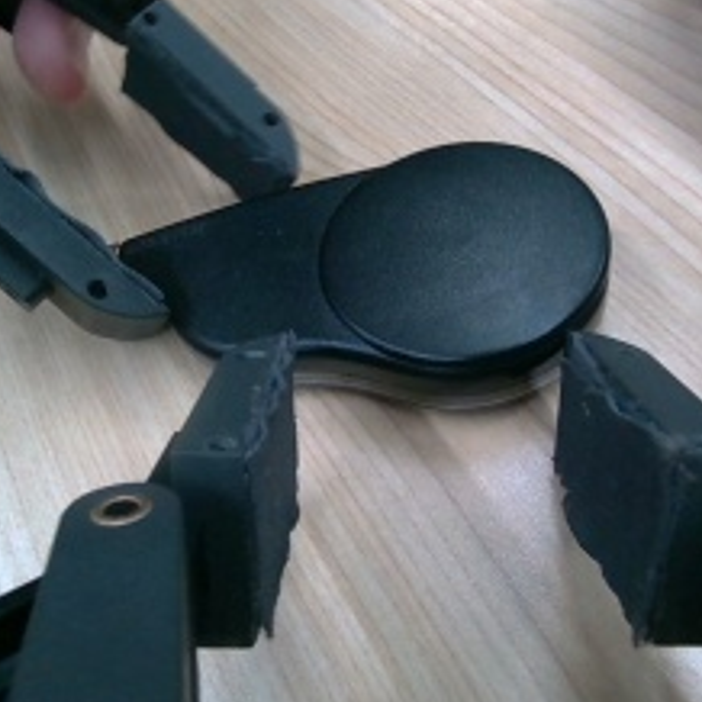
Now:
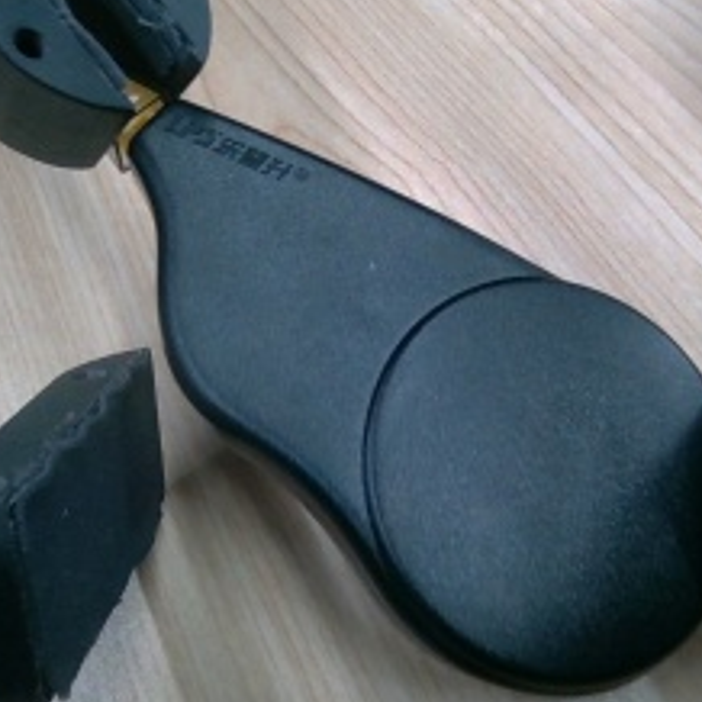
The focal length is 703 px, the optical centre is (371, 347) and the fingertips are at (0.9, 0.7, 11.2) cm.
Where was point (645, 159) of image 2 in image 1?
[571, 128]
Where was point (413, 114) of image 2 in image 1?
[365, 126]
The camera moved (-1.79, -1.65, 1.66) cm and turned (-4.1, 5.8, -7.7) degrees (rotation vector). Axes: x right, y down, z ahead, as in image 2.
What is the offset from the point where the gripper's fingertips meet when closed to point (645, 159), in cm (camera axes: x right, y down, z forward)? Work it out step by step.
In image 1: (571, 128)
Lens distortion: small
Without the rotation = (571, 128) rotated by (4.1, -5.8, 7.7) degrees = (530, 102)
Parallax in x = 530 − 645 = -115 px
Pixels from centre = 530 − 371 = 159 px
Depth = (focal length × move right − pixels from centre × move ahead) / parallax = (703 × (-1.79) − 159 × 1.66) / (-115) = (-1258.37 − 263.94) / (-115) = -1522.31 / (-115) = 13.2 cm
Right of the camera = (x − centre x) × depth / focal length = (645 − 371) × 13.2 / 703 = 5.1 cm
Down from the camera = (y − centre y) × depth / focal length = (159 − 347) × 13.2 / 703 = -3.5 cm
From the fingertips = (right, down, depth) − fingertips = (5.1, -3.5, 13.2) − (0.9, 0.7, 11.2) = (4.2, -4.2, 2.0) cm
Would the fingertips close on that exact spot? no
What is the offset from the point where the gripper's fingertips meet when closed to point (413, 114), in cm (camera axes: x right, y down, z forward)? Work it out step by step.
In image 1: (365, 126)
Lens distortion: small
Without the rotation = (365, 126) rotated by (4.1, -5.8, 7.7) degrees = (327, 65)
Parallax in x = 327 − 413 = -86 px
Pixels from centre = 327 − 371 = -44 px
Depth = (focal length × move right − pixels from centre × move ahead) / parallax = (703 × (-1.79) − (-44) × 1.66) / (-86) = (-1258.37 − (-73.04)) / (-86) = -1185.33 / (-86) = 13.8 cm
Right of the camera = (x − centre x) × depth / focal length = (413 − 371) × 13.8 / 703 = 0.8 cm
Down from the camera = (y − centre y) × depth / focal length = (114 − 347) × 13.8 / 703 = -4.6 cm
From the fingertips = (right, down, depth) − fingertips = (0.8, -4.6, 13.8) − (0.9, 0.7, 11.2) = (-0.1, -5.3, 2.6) cm
Would the fingertips close on that exact spot? no
